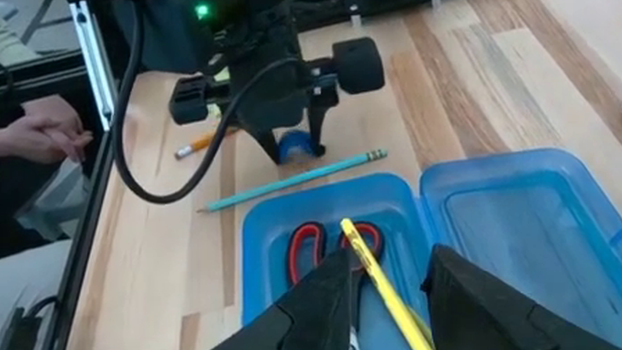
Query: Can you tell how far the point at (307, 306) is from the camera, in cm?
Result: roughly 7 centimeters
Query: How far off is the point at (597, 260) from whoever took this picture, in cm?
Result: roughly 31 centimeters
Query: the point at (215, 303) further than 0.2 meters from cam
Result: yes
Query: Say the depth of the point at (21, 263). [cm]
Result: roughly 68 centimeters
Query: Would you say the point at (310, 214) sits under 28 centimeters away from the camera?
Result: no
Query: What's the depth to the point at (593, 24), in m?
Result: roughly 0.49 meters
